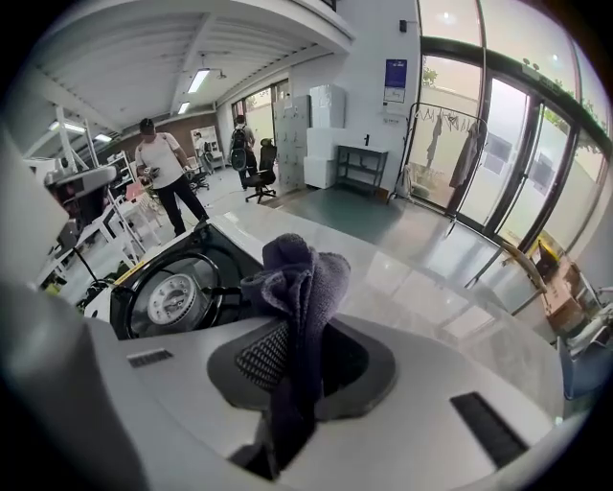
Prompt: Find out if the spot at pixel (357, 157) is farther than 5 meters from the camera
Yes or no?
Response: No.

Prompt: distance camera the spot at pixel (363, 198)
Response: Roughly 2.07 meters from the viewpoint.

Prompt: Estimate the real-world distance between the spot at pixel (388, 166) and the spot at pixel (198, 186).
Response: About 4.60 meters apart.

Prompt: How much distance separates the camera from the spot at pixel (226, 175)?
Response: That's 4.15 meters.

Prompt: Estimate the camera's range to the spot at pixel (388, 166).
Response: It's about 1.86 meters away.

